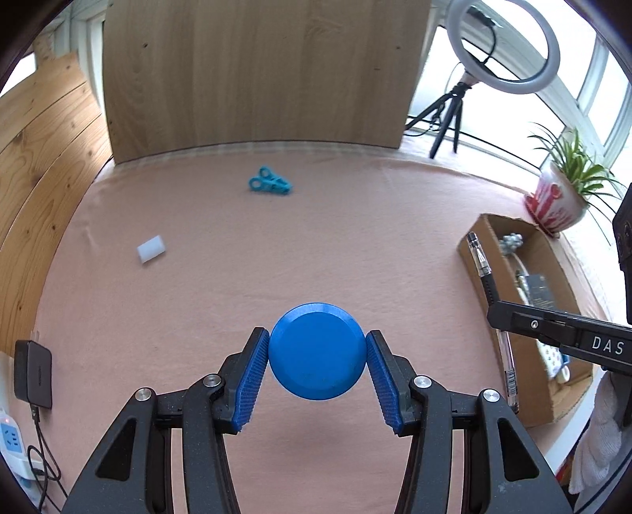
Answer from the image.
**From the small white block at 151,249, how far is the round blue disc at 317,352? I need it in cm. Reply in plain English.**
The distance is about 20.5 cm.

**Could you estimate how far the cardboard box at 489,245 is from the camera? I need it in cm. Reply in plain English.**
Depth: 22.6 cm.

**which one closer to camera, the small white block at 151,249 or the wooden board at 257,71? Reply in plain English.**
It looks like the small white block is nearer.

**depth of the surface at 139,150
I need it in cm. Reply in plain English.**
Maybe 30.0 cm.

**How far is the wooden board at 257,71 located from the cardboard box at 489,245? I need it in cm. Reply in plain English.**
Looks like 40.1 cm.

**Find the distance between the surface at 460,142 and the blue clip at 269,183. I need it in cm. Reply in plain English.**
It's about 60.9 cm.

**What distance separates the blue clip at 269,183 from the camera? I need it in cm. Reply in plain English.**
Roughly 28.0 cm from the viewpoint.

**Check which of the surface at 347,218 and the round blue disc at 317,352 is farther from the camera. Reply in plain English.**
The surface at 347,218 is farther.

